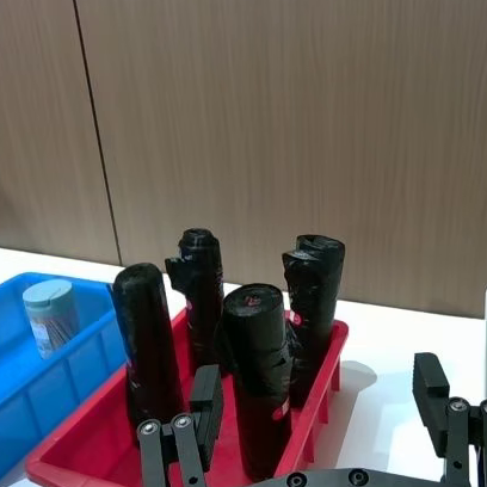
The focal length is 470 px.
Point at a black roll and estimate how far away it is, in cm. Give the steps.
Location: (154, 392)
Edge pixels: (126, 348), (172, 342)
Apparent span = √((172 − 126)² + (348 − 342)²) = 46 px
Physical span ≈ 3.6 cm
Depth = focal length × physical span ÷ apparent span = 470 × 3.6 ÷ 46 = 36.8 cm
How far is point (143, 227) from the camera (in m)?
0.71
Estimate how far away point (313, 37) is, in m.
0.55
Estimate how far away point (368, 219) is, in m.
0.60
